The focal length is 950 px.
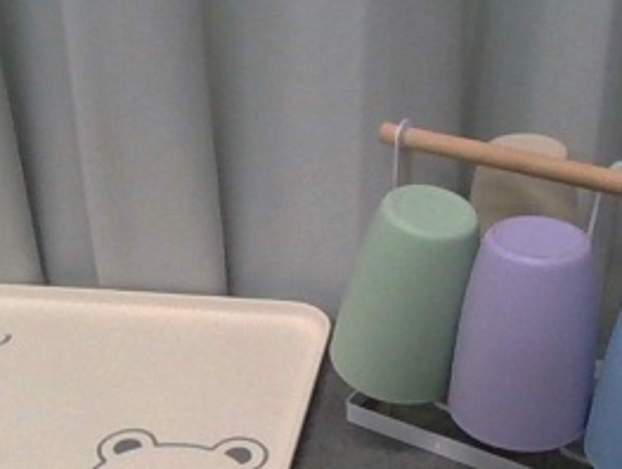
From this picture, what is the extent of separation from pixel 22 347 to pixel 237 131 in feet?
0.72

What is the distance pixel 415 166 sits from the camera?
1.974ft

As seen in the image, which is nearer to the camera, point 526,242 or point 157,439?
point 526,242

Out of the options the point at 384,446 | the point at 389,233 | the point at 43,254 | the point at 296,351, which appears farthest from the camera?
the point at 43,254

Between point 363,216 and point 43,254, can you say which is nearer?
point 363,216

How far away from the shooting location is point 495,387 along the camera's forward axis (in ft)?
1.54

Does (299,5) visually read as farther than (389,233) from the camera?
Yes

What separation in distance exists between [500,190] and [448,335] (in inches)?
4.40

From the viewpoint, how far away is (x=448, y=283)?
486 mm

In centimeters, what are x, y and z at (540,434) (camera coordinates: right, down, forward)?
(11.8, 10.3, 47.2)

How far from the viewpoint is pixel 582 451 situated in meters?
0.51

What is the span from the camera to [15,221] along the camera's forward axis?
73.1 cm

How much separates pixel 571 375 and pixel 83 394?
33.2 cm

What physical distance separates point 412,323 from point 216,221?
0.25m

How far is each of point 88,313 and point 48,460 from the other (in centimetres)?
18.0

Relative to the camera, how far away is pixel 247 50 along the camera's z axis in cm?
65.5

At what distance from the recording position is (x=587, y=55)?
61.6cm

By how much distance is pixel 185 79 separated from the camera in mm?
651

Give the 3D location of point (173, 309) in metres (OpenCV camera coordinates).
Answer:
(-0.105, 0.058, 0.728)

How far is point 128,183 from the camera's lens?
687mm

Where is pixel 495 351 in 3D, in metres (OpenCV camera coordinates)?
(0.092, 0.059, 0.464)

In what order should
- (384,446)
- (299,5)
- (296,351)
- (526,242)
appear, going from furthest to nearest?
(296,351) > (299,5) > (384,446) > (526,242)

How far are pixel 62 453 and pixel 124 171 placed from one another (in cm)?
21.0
